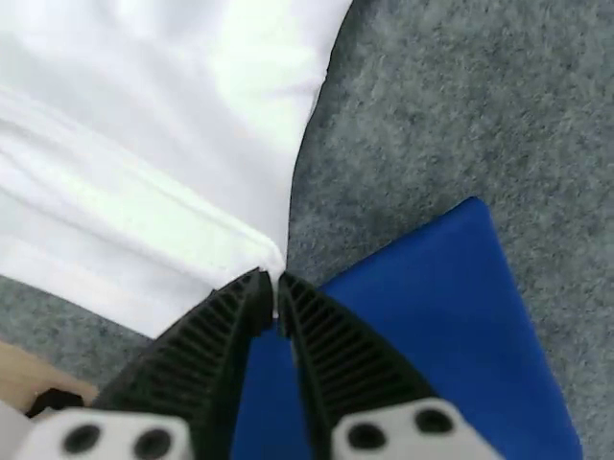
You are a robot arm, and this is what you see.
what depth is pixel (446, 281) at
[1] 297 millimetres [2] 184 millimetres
2
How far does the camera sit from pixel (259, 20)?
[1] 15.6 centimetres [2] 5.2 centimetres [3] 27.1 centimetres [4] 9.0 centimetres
1
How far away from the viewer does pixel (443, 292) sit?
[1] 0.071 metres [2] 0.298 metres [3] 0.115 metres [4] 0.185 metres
4
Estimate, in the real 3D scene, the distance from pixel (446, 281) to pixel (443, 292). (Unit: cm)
0.5 centimetres
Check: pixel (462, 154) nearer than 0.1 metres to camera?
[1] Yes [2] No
2
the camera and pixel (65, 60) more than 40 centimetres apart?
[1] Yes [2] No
2
